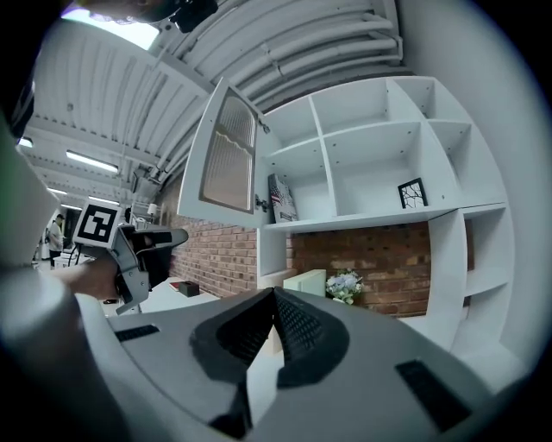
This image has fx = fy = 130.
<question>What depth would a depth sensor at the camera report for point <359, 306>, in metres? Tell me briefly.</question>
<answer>Looking through the camera, point <359, 306> is about 0.506 metres away.</answer>
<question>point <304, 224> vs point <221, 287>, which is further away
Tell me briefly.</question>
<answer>Comparing point <221, 287> and point <304, 224>, the more distant object is point <221, 287>.</answer>
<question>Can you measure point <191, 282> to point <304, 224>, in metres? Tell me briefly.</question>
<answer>The estimated distance from point <304, 224> to point <191, 282> is 1.166 metres.</answer>
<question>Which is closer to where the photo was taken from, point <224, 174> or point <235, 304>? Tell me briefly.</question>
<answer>Of the two, point <224, 174> and point <235, 304>, the one nearest the camera is point <235, 304>.</answer>
